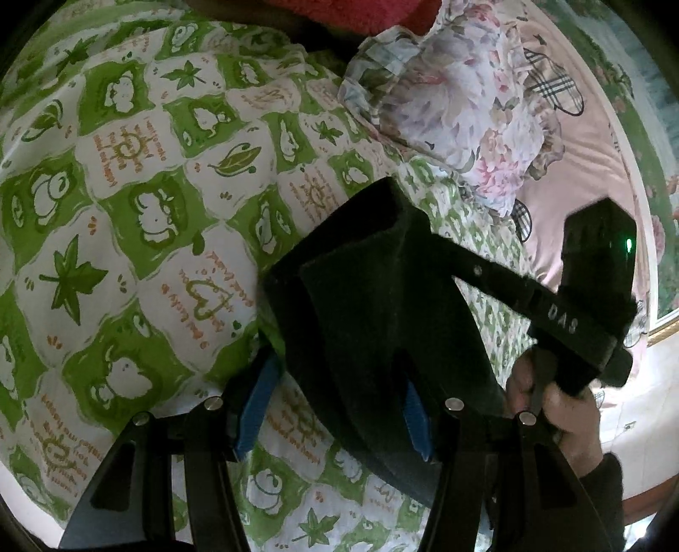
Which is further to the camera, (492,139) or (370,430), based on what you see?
(492,139)

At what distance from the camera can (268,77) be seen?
0.147m

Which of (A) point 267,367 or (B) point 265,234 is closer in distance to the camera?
(A) point 267,367

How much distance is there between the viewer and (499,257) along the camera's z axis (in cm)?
38.1

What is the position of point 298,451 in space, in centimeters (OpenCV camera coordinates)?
(-1.7, 7.6, 10.2)

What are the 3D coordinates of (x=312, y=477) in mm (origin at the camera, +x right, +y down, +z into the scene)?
(-10, 92, 101)

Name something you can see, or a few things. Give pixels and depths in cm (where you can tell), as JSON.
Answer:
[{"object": "green-checked bedsheet", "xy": [127, 221], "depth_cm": 7.8}, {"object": "folded dark fabric pants", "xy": [373, 306]}]

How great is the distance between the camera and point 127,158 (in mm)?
77

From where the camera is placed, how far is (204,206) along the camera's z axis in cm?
10.3

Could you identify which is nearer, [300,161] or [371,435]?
[371,435]

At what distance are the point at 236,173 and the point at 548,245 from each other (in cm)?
63.8

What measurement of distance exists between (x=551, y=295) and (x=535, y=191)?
499mm

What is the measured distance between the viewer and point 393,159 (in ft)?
0.777

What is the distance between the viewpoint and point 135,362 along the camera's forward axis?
0.071 m

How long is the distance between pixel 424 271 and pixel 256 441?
126 mm

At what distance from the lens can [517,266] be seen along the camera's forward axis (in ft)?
1.396

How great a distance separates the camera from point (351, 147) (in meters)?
0.191

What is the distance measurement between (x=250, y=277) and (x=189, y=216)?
0.039 m
